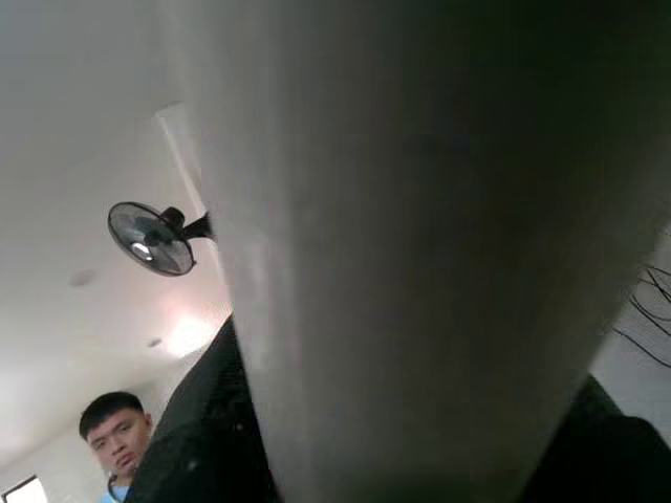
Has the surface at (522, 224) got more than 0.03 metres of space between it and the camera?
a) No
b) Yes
b)

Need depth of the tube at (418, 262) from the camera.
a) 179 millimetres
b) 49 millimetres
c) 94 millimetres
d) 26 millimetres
b)

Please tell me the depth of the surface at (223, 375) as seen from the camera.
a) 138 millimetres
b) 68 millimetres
b)

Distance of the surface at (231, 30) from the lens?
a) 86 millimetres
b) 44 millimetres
b)

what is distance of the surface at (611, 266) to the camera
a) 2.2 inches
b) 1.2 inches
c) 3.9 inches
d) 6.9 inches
a)

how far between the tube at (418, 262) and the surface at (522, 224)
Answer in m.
0.012 metres

